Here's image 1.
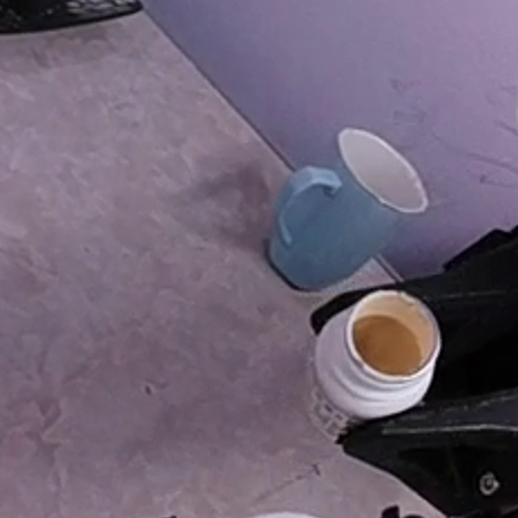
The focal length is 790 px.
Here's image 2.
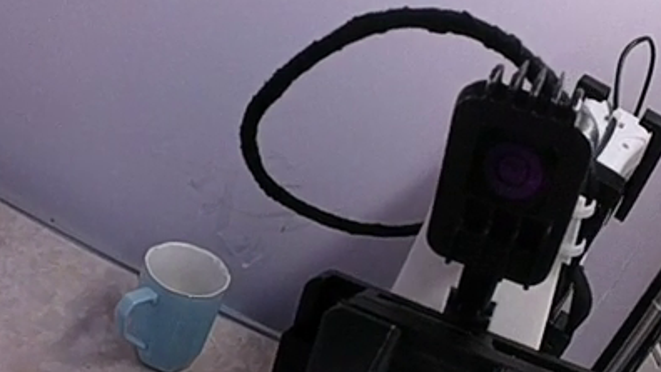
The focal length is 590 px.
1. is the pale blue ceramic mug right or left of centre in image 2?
left
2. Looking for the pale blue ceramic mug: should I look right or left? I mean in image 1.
right
